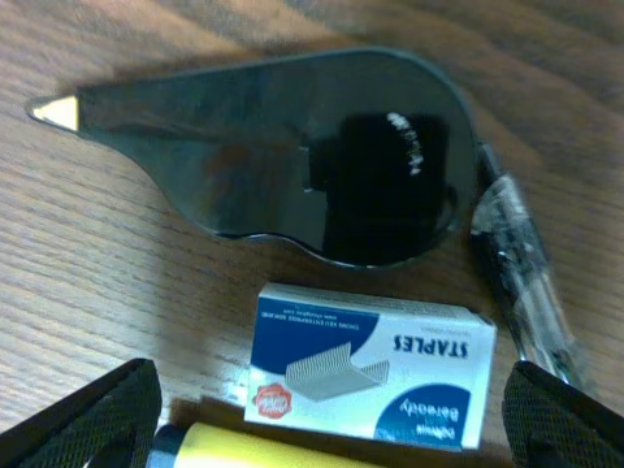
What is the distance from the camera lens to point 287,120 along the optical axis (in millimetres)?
86

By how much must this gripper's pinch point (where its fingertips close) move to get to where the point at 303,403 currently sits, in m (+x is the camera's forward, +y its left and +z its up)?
(0.002, 0.005, -0.005)

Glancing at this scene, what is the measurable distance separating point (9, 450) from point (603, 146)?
0.422 feet

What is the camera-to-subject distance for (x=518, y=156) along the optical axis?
3.94 inches

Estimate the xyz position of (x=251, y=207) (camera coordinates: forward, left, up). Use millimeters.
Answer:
(90, 13, 6)

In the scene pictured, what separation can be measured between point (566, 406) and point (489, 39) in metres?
0.080

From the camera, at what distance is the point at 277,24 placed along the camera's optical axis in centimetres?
10.0

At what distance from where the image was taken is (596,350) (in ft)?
0.348

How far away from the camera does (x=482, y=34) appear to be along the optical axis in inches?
3.80

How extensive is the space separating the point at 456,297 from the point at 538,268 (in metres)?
0.021

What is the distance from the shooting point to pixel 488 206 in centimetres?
9.5

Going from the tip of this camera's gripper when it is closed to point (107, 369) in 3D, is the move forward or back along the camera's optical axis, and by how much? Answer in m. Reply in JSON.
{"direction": "forward", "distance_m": 0.022}

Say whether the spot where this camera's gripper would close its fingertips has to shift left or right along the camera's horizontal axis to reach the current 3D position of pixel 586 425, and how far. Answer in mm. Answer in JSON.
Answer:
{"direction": "right", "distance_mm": 41}

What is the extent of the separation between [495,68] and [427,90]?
2.8 cm

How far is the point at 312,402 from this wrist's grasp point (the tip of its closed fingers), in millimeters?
6

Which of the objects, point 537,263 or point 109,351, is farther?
point 109,351

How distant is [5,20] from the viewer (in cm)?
10.4

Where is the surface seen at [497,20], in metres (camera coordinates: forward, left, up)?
(0.096, -0.043, 0.050)

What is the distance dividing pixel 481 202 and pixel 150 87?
77 mm

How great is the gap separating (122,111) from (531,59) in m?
0.093

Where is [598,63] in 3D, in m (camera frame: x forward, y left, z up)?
(0.095, -0.067, 0.040)

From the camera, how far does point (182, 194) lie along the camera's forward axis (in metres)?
0.092

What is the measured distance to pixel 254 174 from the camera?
8.9 centimetres

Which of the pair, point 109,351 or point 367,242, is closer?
point 367,242
